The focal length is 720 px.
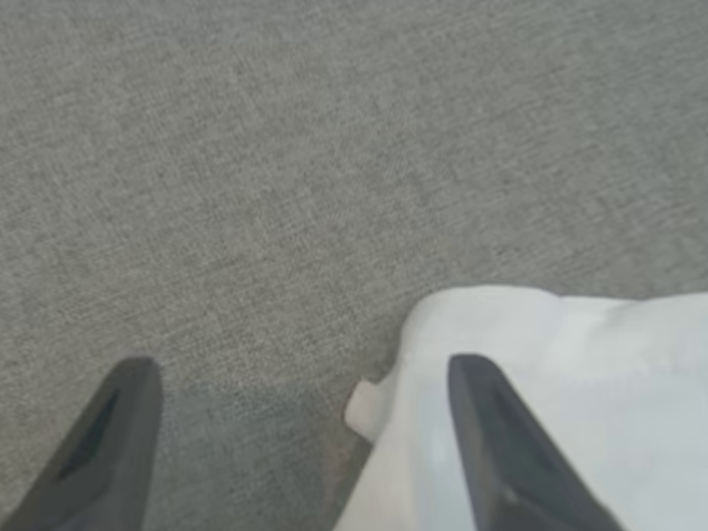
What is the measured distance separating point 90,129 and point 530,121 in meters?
0.100

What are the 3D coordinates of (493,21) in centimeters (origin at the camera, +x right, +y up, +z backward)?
(3.4, 6.1, -18.7)

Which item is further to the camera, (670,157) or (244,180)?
(670,157)

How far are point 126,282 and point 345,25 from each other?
82 millimetres

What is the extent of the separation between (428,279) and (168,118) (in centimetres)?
6.6

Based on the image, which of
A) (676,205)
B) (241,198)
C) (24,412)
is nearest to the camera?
(24,412)

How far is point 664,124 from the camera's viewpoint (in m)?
0.184

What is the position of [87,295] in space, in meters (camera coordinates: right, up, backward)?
(-0.052, -0.006, -0.140)

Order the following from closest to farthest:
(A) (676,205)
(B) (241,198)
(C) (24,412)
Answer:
(C) (24,412) → (B) (241,198) → (A) (676,205)

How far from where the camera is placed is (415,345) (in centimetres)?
13.9

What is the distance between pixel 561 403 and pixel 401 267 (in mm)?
43

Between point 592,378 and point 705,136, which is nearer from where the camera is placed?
point 592,378

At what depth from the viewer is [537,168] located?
171 mm

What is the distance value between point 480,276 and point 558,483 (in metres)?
0.082

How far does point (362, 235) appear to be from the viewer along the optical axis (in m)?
0.156

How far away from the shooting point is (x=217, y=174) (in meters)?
0.155

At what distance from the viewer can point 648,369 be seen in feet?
0.480

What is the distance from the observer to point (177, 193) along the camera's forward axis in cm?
15.2

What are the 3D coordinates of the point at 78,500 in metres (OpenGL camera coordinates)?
(-0.030, -0.026, -0.076)

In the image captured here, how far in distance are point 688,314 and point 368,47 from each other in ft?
0.307

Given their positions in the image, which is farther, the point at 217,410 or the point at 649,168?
the point at 649,168

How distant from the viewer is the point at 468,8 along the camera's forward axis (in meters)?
0.187

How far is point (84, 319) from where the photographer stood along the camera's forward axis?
138 mm
